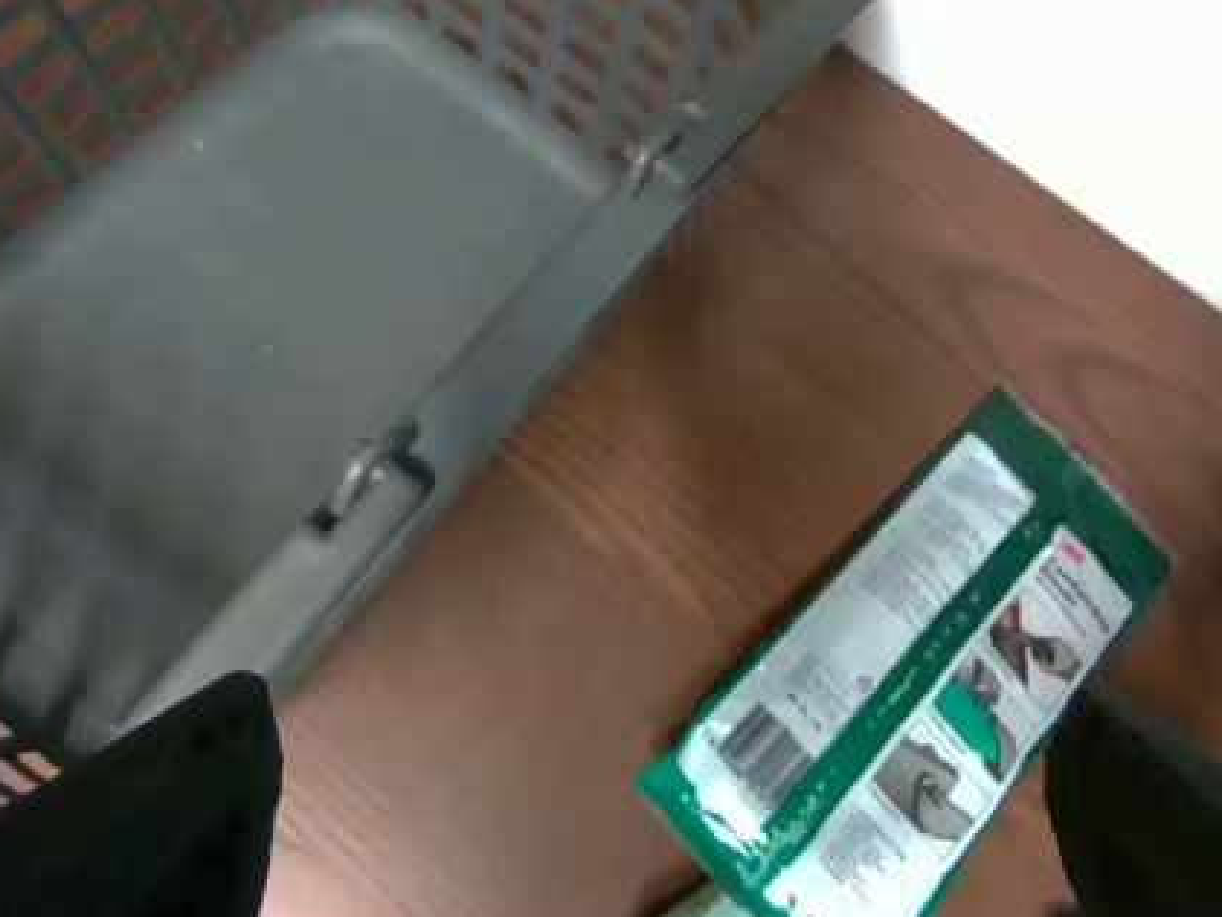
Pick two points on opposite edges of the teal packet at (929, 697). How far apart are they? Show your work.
True size ≈ 13.2 cm
Edge pixels: (815, 594), (1018, 777)
Apparent size = √((1018 - 815)² + (777 - 594)²) = 273 px
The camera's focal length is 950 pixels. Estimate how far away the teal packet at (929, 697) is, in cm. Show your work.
Distance from the camera = focal length × true size / apparent size = 950 × 13.2 / 273 = 45.9 cm
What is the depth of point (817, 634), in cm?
45.1
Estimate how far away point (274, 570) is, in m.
0.18
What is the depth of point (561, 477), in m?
0.48
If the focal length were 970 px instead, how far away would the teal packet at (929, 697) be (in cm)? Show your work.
Distance from the camera = focal length × true size / apparent size = 970 × 13.2 / 273 = 46.9 cm
